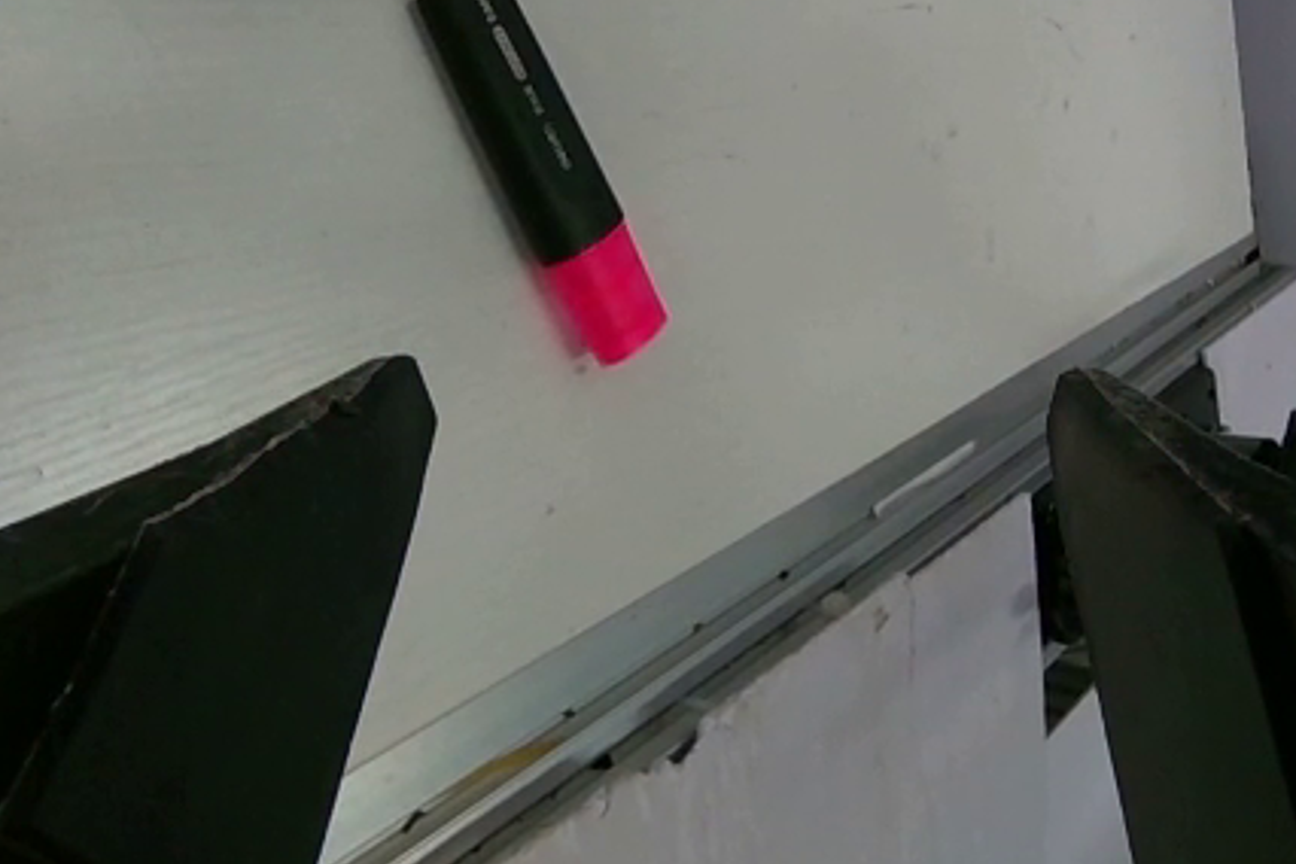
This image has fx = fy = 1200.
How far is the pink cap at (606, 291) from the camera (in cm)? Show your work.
Real size ≈ 3.1 cm
Opposite edges: (584, 251), (639, 349)
Apparent size = √((639 − 584)² + (349 − 251)²) = 112 px
Depth = focal length × real size / apparent size = 1200 × 3.1 / 112 = 33.2 cm
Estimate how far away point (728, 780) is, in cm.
36.0
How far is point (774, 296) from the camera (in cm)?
38.4
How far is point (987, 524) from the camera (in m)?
0.476
